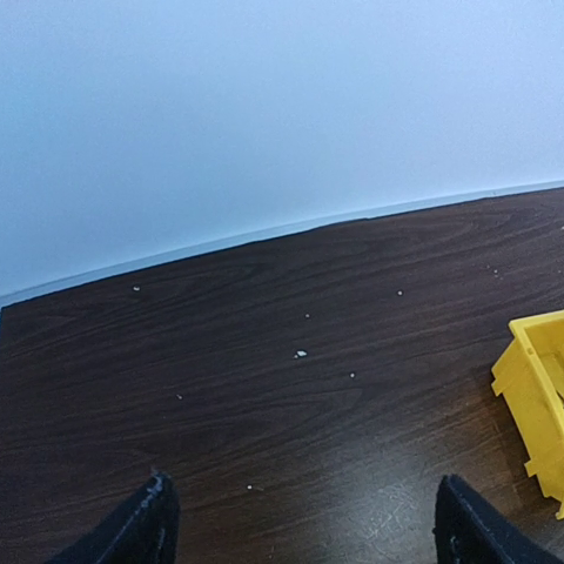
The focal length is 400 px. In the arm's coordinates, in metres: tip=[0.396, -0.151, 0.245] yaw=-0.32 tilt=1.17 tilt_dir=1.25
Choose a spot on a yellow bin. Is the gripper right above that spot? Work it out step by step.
Yellow bin: pixel (563, 346)
Spot straight below the gripper: (303, 560)
Error right in the picture ≈ 0.292 m
Error up in the picture ≈ 0.190 m
Picture right, in the arm's axes = (cos(yaw), sin(yaw)) = (cos(-0.32), sin(-0.32)) = (0.949, -0.315)
Picture up, in the arm's axes = (-sin(yaw), cos(yaw)) = (0.315, 0.949)
Move = error right × picture right + error up × picture up = 0.292 × (0.949, -0.315) + 0.190 × (0.315, 0.949) = (0.337, 0.088) m
New position = tip + move = (0.396, -0.151) + (0.337, 0.088) = (0.733, -0.063) m
Length of the move = √(0.337² + 0.088²) = 0.348 m
Lined up (within 0.02 m)? 0.348 ≥ 0.02, so no
